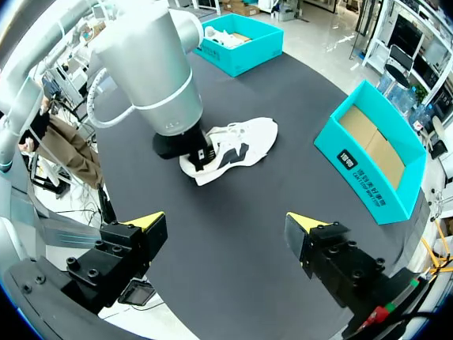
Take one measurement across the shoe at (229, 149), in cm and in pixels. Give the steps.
Real size: about 10.9 cm
Edges: (221, 127), (236, 165)
Size in pixels = sqrt((236 - 221)^2 + (165 - 127)^2) = 41 px
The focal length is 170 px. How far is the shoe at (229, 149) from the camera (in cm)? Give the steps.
Depth = focal length * real size / size in pixels = 170 * 10.9 / 41 = 45.2 cm
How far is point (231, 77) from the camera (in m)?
0.62
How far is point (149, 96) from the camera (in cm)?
17.8
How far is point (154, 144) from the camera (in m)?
0.33
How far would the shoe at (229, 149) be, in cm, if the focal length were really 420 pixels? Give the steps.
Depth = focal length * real size / size in pixels = 420 * 10.9 / 41 = 111.7 cm
